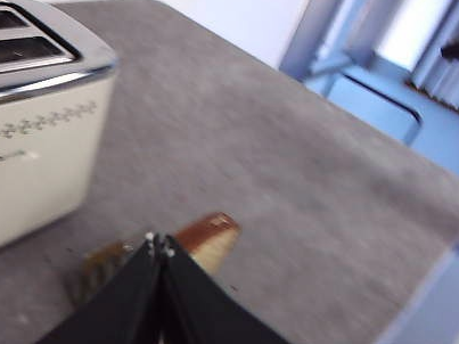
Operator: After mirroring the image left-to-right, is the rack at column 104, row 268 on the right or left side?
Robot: right
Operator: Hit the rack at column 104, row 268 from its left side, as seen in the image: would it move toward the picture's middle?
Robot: yes
